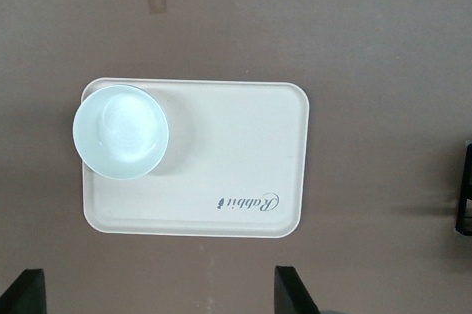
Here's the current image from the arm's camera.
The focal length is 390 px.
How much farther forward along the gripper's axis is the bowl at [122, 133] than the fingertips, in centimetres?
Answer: Along the gripper's pointing direction, the bowl lies ahead of the fingertips by 36.2 cm.
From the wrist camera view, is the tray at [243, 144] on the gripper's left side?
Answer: no
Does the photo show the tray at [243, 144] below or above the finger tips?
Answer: The tray at [243, 144] appears above the finger tips in the photo.
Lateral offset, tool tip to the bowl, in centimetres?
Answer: The left-right offset of the bowl with respect to the end effector is 7.6 cm to the left.
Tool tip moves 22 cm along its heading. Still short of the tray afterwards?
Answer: yes
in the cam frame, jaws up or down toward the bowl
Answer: From the wrist cam's viewpoint, getting the tool on the bowl means going up.
